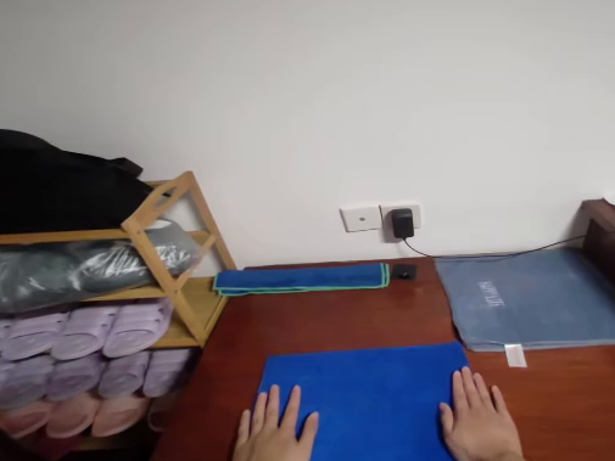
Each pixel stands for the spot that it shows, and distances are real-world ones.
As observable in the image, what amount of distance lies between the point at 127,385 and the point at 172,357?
0.105m

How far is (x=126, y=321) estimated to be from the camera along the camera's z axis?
0.906 metres

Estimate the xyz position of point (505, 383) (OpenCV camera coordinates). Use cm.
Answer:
(32.1, 32.7, 63.8)

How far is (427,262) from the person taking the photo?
2.996 ft

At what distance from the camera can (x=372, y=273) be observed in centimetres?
90.3

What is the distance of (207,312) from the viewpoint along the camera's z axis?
0.947 m

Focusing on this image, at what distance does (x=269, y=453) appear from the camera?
0.587m

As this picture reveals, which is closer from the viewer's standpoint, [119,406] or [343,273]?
[343,273]

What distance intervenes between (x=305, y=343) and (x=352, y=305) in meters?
0.132

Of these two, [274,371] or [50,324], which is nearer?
[274,371]

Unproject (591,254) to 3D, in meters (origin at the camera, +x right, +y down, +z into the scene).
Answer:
(0.666, 0.082, 0.838)

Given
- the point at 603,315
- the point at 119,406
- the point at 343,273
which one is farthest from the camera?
the point at 119,406

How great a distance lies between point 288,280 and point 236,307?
0.129 metres

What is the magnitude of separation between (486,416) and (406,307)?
27.9cm

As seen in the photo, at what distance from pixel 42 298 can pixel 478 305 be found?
30.24 inches

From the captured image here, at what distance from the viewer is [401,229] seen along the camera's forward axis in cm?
82.9

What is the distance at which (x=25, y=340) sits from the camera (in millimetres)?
945

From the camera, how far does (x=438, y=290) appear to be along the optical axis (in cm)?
82.9

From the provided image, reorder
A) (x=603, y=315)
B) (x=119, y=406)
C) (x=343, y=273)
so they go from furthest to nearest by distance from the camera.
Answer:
1. (x=119, y=406)
2. (x=343, y=273)
3. (x=603, y=315)

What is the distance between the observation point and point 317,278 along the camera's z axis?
3.035 ft

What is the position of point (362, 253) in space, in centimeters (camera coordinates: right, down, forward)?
(13.7, 7.5, 96.5)

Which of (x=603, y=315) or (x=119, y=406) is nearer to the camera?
(x=603, y=315)

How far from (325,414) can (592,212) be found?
73.1 centimetres
